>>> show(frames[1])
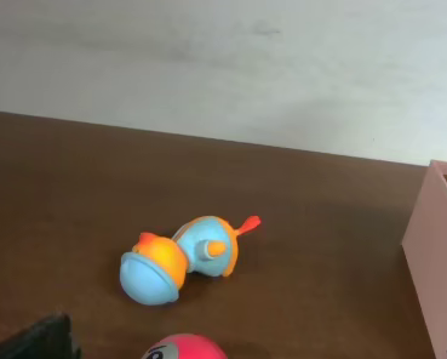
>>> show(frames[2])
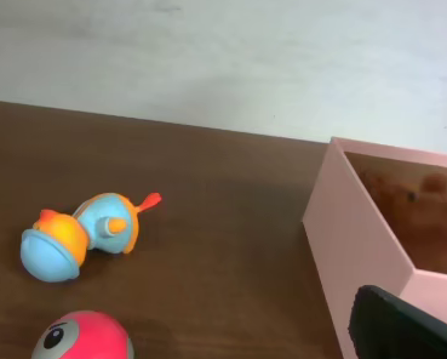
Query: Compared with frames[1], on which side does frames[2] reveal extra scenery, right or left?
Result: Right
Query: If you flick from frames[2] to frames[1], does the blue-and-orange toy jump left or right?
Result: Right
